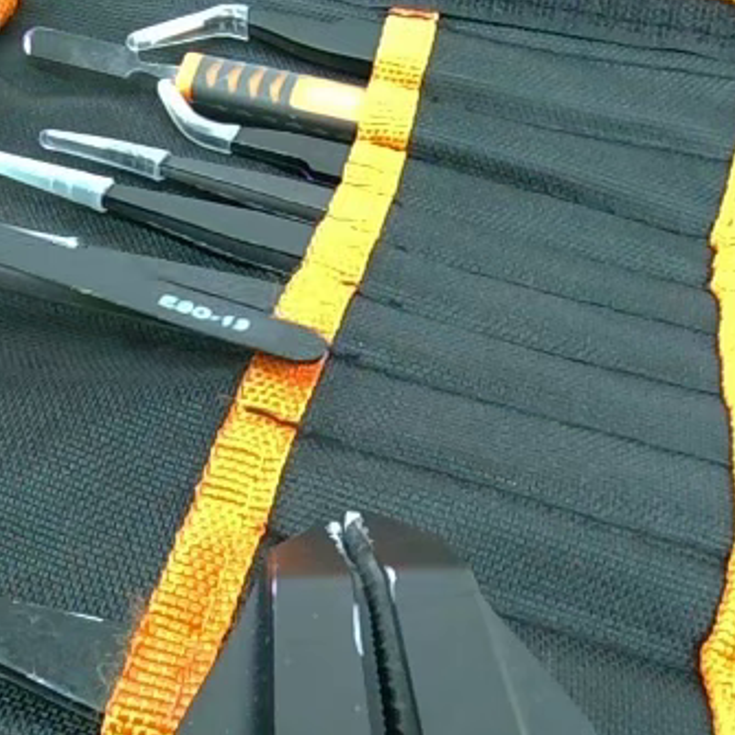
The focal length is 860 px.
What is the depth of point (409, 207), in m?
0.159
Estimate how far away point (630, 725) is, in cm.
10.1
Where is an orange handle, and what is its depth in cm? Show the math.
Pixel: (255, 95)
Edge pixels: (176, 79), (359, 115)
Size in the image = sqrt((359 - 176)^2 + (115 - 79)^2) = 187 px
Actual size: about 3.7 cm
Depth = focal length * actual size / size in the image = 860 * 3.7 / 187 = 17.0 cm
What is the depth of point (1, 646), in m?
0.097
